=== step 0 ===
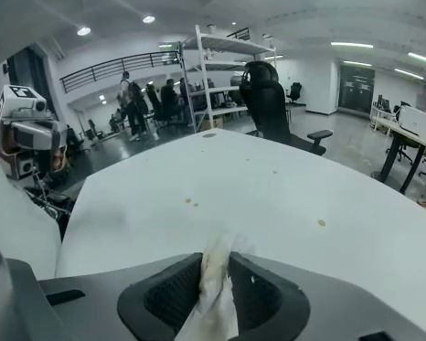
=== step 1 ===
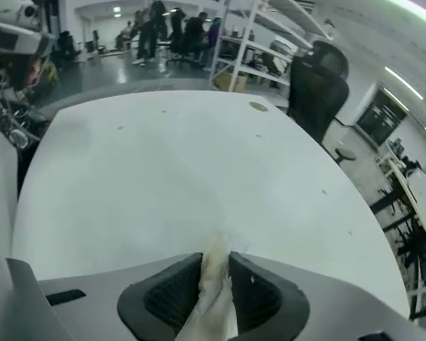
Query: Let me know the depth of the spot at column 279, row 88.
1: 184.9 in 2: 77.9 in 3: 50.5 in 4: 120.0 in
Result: 4: 120.0 in
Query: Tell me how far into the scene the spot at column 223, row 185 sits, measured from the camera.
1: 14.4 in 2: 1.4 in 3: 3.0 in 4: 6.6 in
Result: 4: 6.6 in
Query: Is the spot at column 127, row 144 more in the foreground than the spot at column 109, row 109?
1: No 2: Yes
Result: 2: Yes
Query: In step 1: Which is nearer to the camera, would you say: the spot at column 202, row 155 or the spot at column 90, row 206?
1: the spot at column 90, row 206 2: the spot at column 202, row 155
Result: 1: the spot at column 90, row 206
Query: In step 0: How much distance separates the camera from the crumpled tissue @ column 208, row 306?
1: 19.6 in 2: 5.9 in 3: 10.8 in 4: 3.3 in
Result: 4: 3.3 in
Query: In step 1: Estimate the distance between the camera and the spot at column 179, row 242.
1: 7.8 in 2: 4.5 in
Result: 2: 4.5 in
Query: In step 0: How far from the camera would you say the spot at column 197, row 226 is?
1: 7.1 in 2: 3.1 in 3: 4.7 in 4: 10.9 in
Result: 1: 7.1 in
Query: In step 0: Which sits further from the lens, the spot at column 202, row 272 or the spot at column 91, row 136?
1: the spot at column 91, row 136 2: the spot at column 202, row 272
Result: 1: the spot at column 91, row 136
